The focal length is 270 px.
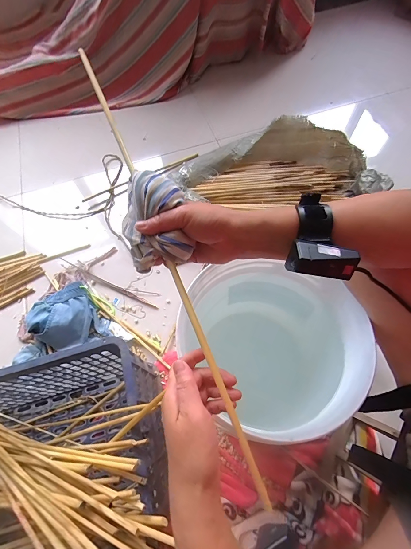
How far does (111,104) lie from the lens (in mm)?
1283

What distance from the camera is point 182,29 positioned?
1.122 meters

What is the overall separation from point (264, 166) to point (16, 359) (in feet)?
3.356

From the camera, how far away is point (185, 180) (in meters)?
0.925

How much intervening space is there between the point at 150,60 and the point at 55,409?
4.537 feet

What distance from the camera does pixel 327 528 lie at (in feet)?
1.878

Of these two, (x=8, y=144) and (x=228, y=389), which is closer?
(x=228, y=389)

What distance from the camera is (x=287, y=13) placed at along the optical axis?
121.0cm

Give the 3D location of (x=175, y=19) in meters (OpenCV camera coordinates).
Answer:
(-0.121, -1.020, 1.095)

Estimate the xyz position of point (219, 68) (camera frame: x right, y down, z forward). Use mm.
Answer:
(71, -1050, 1396)

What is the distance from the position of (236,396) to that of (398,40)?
58.73 inches

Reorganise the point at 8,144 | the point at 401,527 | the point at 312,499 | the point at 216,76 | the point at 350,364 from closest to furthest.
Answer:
1. the point at 401,527
2. the point at 350,364
3. the point at 312,499
4. the point at 8,144
5. the point at 216,76

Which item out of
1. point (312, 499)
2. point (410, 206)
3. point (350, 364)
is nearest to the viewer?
point (410, 206)

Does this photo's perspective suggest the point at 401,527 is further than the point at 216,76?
No

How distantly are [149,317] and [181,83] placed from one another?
3.600ft

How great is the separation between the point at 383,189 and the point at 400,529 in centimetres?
80.9

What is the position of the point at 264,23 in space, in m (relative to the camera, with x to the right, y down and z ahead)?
(0.261, -1.104, 1.206)

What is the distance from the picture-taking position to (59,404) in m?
0.714

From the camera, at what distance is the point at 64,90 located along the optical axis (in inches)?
46.25

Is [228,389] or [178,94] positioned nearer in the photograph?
[228,389]

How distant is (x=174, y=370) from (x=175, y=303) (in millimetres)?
574

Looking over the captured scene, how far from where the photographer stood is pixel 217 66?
1.376 metres

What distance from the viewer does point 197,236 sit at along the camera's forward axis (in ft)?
0.998
